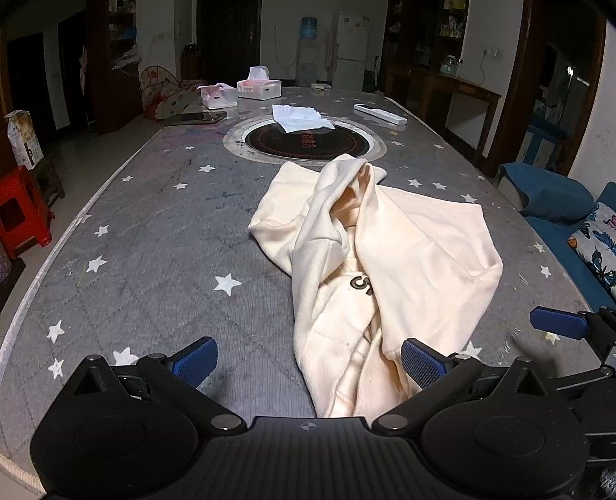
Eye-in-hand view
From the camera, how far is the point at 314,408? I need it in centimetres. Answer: 17 cm
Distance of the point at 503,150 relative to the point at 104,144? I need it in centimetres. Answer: 401 cm
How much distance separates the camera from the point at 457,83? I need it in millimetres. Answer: 1665 mm
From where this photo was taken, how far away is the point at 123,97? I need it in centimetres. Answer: 260 cm
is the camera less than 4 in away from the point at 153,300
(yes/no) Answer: no
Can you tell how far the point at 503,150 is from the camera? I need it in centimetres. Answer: 194 cm
